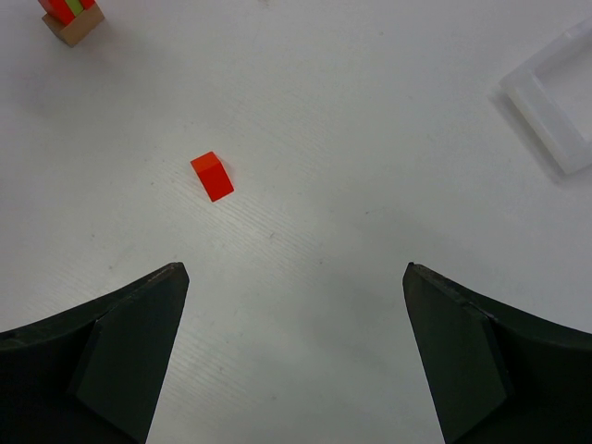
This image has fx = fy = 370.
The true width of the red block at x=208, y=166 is 2.3 centimeters.
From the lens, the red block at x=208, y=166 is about 34.0 centimeters away.
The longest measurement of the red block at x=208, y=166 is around 4.7 centimeters.
